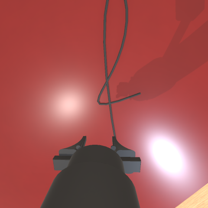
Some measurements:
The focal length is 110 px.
Can you estimate how far the spot at pixel (42, 189) is from the spot at pixel (59, 121)? (Unit: centimeters)
=> Close to 25.9 centimetres.
Can you estimate how far the spot at pixel (160, 19) is from the spot at pixel (41, 200)? (Unit: centimeters)
=> Close to 60.0 centimetres.
Can you estimate how far the spot at pixel (199, 164) is from the spot at pixel (81, 46)? (Unit: centimeters)
=> Close to 40.8 centimetres.
Pick the farther one: the spot at pixel (5, 149) or the spot at pixel (160, 19).
=> The spot at pixel (5, 149) sits farther back.
depth of the spot at pixel (199, 164)
(Unit: centimeters)
=> 30.3 centimetres from the camera.
